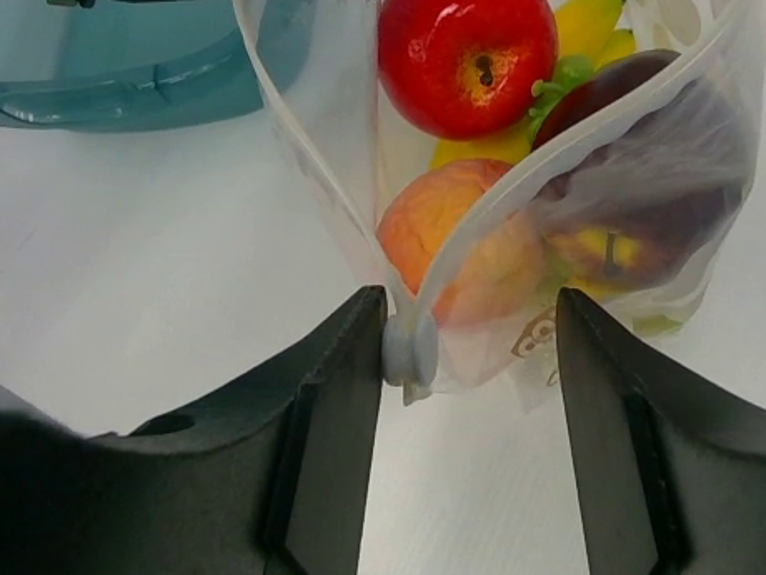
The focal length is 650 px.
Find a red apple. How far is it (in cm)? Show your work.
Position in the image: (467, 39)
Edges: (378, 47), (557, 47)
Size in the image = 557 - 378 = 179 px
True size ≈ 7.3 cm
Depth = focal length × true size / size in the image = 650 × 7.3 / 179 = 26.5 cm
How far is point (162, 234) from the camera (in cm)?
39.3
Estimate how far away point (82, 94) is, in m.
0.340
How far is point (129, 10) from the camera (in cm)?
47.1
